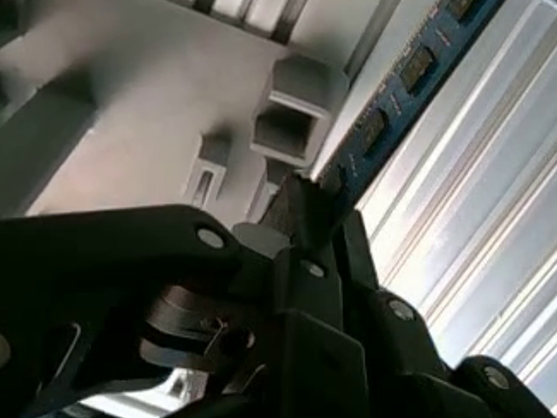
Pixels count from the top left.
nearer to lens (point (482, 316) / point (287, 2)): point (287, 2)
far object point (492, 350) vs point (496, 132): point (492, 350)
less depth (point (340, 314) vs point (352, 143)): point (340, 314)
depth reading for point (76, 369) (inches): 4
